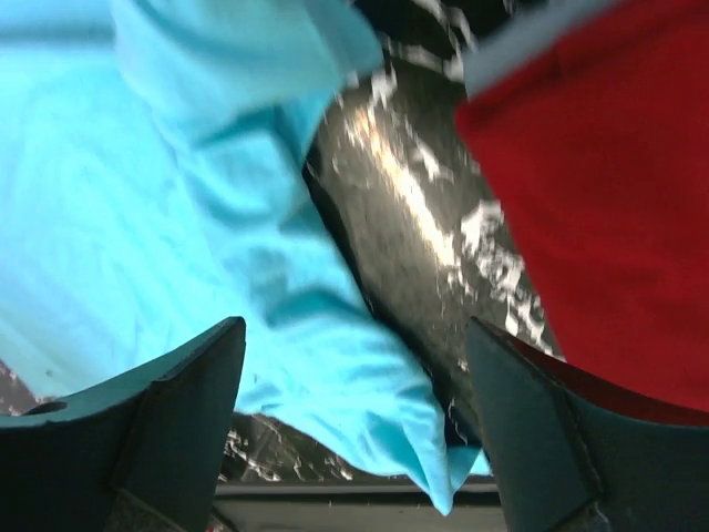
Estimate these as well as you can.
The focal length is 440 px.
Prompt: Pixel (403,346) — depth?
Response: Roughly 276 mm.

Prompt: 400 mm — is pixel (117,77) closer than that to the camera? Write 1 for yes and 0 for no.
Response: 1

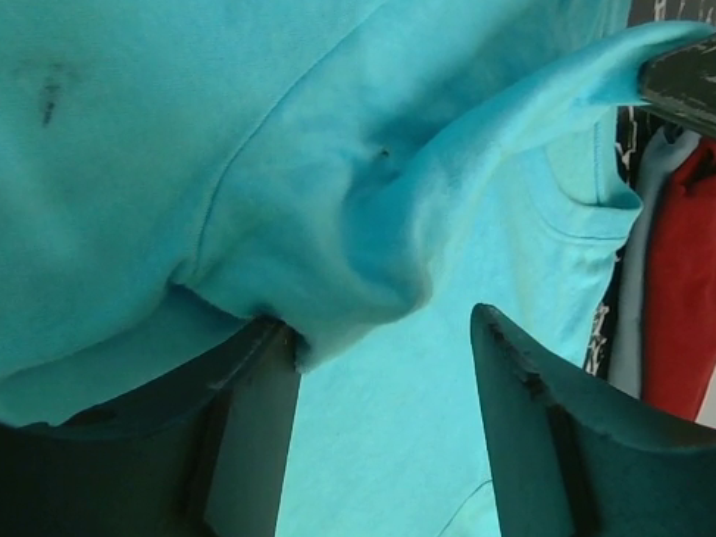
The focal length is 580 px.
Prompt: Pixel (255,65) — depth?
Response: Roughly 119 mm.

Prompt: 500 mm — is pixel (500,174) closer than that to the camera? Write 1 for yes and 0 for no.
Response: 1

